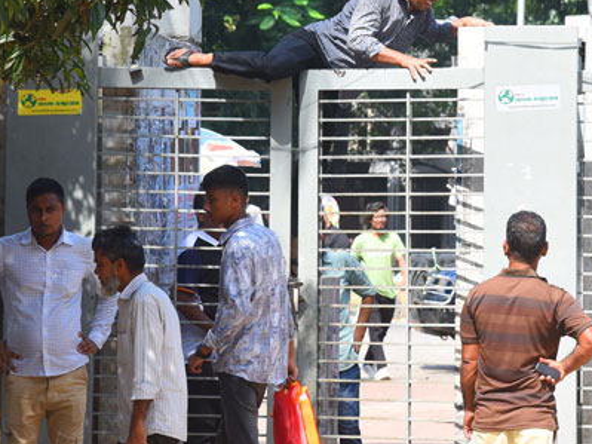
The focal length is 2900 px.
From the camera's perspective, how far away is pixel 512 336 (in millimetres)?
12424

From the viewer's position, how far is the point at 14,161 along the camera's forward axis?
15.9 m

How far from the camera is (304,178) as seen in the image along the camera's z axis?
51.8 ft

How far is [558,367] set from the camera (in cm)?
1241

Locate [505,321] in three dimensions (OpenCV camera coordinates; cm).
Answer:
(90, 43, 1244)

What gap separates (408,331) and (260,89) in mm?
1546

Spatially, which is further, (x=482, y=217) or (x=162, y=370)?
(x=482, y=217)

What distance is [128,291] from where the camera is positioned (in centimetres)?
1315

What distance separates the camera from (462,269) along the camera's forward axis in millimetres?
15721

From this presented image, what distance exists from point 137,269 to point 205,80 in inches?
114

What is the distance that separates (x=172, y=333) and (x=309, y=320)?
8.65ft

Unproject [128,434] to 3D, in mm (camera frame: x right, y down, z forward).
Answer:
(-754, 955, 13017)

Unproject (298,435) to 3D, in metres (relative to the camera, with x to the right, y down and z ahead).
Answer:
(0.01, 1.07, 14.53)

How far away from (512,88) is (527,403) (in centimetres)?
302

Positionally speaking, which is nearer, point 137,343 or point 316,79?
point 137,343

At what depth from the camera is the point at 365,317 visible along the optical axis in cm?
2020

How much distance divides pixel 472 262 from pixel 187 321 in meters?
1.60

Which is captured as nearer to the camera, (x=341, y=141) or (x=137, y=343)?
(x=137, y=343)

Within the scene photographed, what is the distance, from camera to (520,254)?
12676 millimetres

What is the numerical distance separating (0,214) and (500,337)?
178 inches

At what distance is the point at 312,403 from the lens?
1565cm
